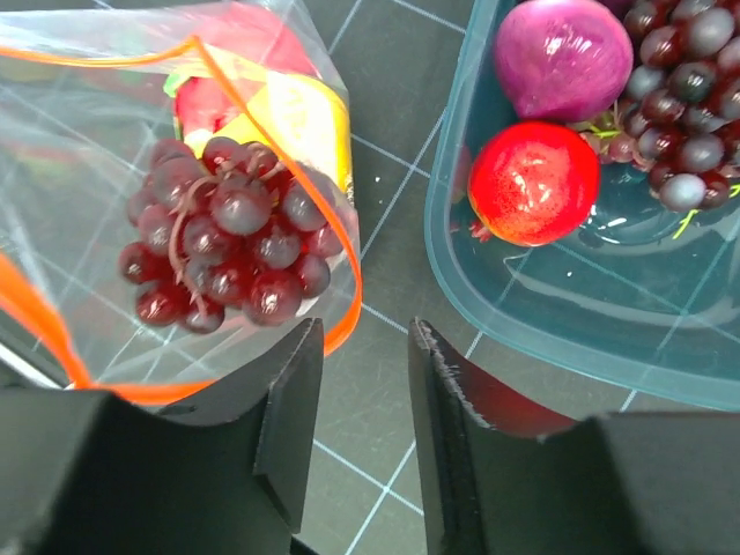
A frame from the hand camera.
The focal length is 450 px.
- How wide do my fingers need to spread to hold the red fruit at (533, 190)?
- To fit around the red fruit at (533, 190), the fingers should spread 7.1cm.
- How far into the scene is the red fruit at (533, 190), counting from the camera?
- The estimated depth of the red fruit at (533, 190) from the camera is 25.2cm.
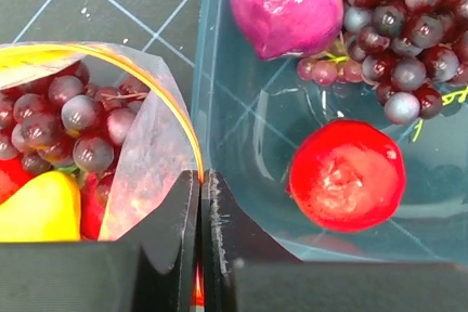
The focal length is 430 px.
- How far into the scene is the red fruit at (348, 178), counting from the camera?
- The estimated depth of the red fruit at (348, 178) from the camera is 26.4cm.
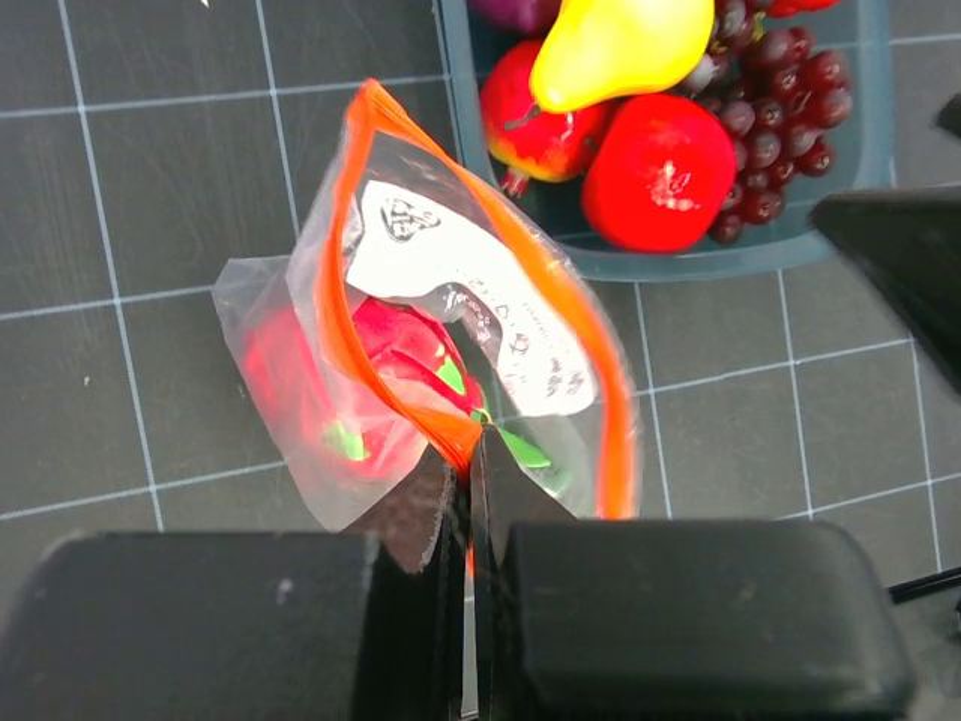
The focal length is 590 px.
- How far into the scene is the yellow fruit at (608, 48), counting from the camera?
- The estimated depth of the yellow fruit at (608, 48) from the camera is 25.9cm.
